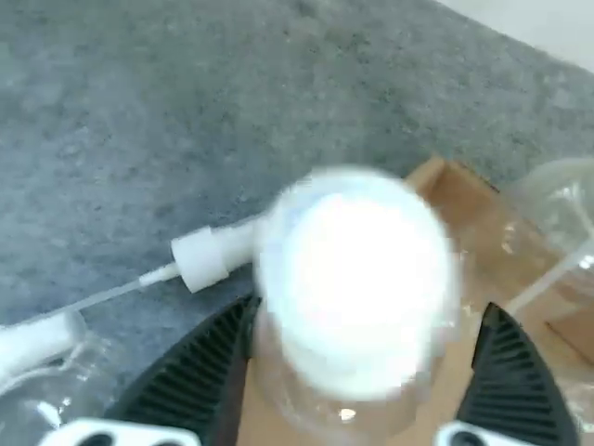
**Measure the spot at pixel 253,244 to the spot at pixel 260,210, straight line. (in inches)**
1 inch

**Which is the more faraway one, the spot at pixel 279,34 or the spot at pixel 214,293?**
The spot at pixel 279,34

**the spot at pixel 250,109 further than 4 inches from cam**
Yes

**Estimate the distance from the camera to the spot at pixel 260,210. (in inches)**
8 inches

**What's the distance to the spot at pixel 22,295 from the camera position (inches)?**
7 inches

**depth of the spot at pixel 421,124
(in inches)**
9 inches

